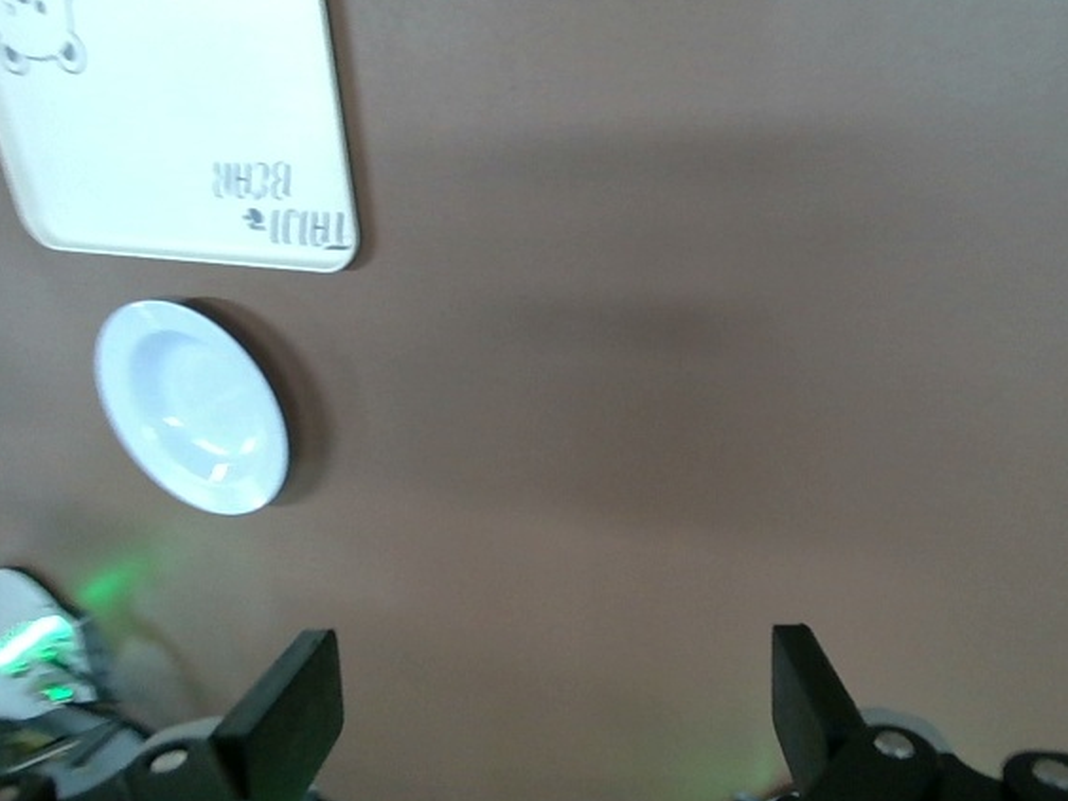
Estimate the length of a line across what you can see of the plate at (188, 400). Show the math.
True size ~ 22.2 cm
Edges: (105, 322), (275, 492)
Size in the image = sqrt((275 - 105)**2 + (492 - 322)**2) = 240 px
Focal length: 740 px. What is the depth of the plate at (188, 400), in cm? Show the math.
Distance = focal length * true size / size in the image = 740 * 22.2 / 240 = 68.5 cm
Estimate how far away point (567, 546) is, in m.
0.631
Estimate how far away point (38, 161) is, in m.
0.668
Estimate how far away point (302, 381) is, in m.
0.666
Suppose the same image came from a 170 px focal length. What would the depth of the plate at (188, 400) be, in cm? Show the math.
Distance = focal length * true size / size in the image = 170 * 22.2 / 240 = 15.7 cm
